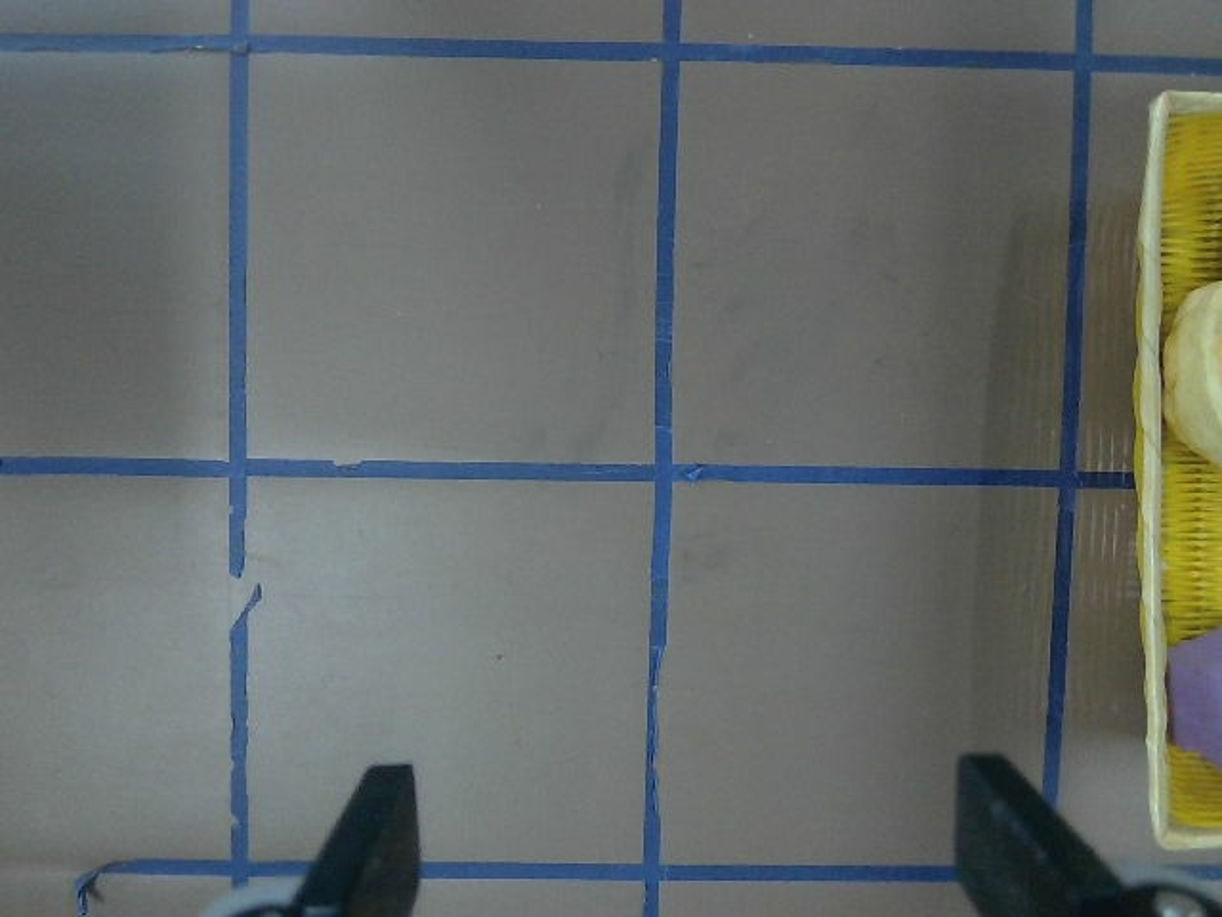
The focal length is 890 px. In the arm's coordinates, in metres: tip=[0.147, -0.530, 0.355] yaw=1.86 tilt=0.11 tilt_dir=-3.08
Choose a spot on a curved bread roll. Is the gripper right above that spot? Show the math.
Curved bread roll: pixel (1194, 342)
Going straight down, the gripper lands at: (627, 564)
Offset right in the image ≈ 0.302 m
Offset up in the image ≈ 0.116 m
Image right, in the arm's axes = (cos(yaw), sin(yaw)) = (cos(1.86), sin(1.86)) = (-0.285, 0.958)
Image up, in the arm's axes = (-sin(yaw), cos(yaw)) = (-0.958, -0.285)
Move = offset right × image right + offset up × image up = 0.302 × (-0.285, 0.958) + 0.116 × (-0.958, -0.285) = (-0.197, 0.256) m
Target = tip + move = (0.147, -0.530) + (-0.197, 0.256) = (-0.050, -0.274) m
Length of the move = √((-0.197)² + 0.256²) = 0.323 m
Lined up (within 0.02 m)? 0.323 ≥ 0.02, so no
